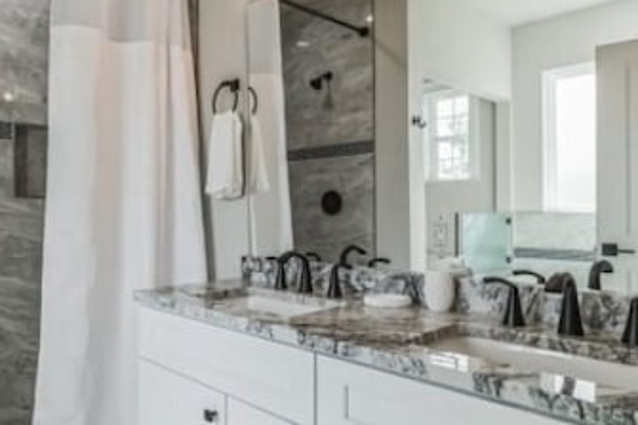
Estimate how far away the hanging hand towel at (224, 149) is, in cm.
229.3
